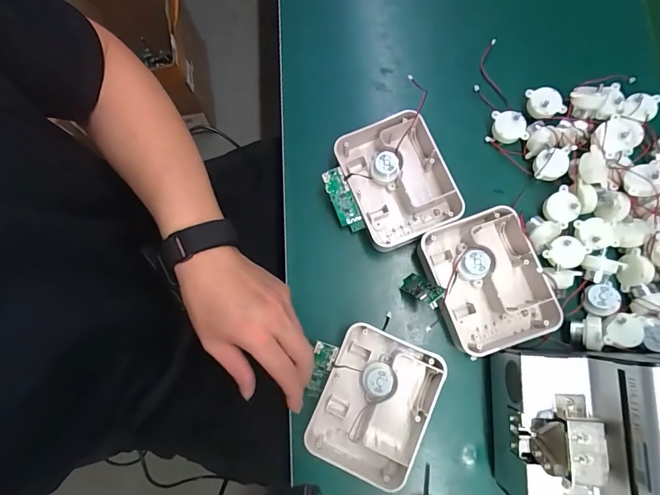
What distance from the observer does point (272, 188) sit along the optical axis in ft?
1.74

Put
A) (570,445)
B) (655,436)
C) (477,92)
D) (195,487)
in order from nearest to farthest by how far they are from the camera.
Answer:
(655,436), (570,445), (477,92), (195,487)

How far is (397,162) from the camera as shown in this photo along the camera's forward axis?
0.41 meters

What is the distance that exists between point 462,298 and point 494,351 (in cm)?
6.2

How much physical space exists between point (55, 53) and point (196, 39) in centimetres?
96.2

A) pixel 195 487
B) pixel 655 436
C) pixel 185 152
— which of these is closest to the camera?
pixel 655 436

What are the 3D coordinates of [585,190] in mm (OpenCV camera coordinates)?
(260, -58, 398)

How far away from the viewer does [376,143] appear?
0.44 metres

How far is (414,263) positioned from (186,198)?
0.24 meters

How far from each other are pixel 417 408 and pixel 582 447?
133 millimetres

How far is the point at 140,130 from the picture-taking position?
0.35 metres

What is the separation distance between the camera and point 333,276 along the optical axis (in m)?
0.44

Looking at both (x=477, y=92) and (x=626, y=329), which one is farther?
(x=477, y=92)

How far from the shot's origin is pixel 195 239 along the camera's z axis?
332mm

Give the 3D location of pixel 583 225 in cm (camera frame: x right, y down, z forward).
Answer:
(25.6, -2.3, 39.6)

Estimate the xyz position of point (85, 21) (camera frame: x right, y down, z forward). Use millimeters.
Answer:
(-209, -193, 335)

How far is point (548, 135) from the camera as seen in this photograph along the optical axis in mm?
408

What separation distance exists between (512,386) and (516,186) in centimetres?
21.2

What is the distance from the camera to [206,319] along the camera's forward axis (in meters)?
0.32

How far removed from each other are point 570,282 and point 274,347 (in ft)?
0.95

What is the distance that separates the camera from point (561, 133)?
0.41m

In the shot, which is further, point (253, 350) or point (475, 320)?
point (475, 320)

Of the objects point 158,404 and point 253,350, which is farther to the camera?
point 158,404
